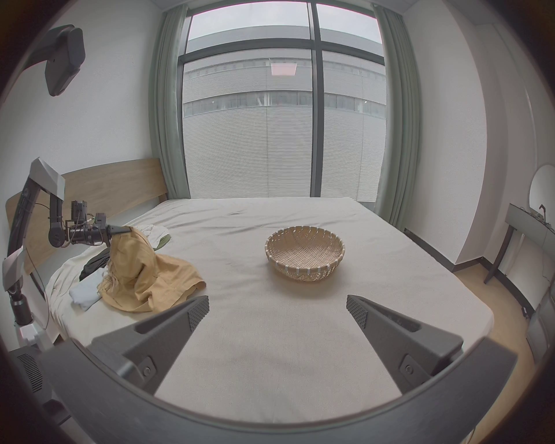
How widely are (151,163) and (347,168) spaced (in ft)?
6.46

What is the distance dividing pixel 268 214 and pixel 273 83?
1319mm

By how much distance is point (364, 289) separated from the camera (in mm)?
386

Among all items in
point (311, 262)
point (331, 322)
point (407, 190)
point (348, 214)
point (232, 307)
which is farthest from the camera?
point (407, 190)

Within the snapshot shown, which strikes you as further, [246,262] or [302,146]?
[302,146]

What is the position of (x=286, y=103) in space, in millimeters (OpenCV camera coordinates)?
(94, -1164, 1229)

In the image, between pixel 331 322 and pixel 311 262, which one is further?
pixel 311 262

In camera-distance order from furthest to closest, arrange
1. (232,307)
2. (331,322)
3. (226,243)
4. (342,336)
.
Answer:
(226,243) > (232,307) > (331,322) > (342,336)

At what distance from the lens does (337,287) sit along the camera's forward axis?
1.325 feet

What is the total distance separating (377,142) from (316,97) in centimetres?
74.8

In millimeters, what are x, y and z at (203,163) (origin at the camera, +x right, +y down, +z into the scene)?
(-785, -619, 1432)

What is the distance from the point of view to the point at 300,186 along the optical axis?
1.54m

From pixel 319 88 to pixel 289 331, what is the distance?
1.70 m

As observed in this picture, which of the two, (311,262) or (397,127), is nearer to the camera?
(311,262)

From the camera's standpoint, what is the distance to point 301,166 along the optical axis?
1.47 m

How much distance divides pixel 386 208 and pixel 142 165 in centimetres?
246.6

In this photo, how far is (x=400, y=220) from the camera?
1.37m

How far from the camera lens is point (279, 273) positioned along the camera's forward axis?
474mm

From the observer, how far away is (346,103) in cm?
113.2

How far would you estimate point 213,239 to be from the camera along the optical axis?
68.7 cm

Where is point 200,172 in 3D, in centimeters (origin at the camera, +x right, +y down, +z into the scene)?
(-82.0, -53.6, 146.0)

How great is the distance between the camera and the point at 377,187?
1.42 metres

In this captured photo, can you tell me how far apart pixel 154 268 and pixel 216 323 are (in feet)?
0.88
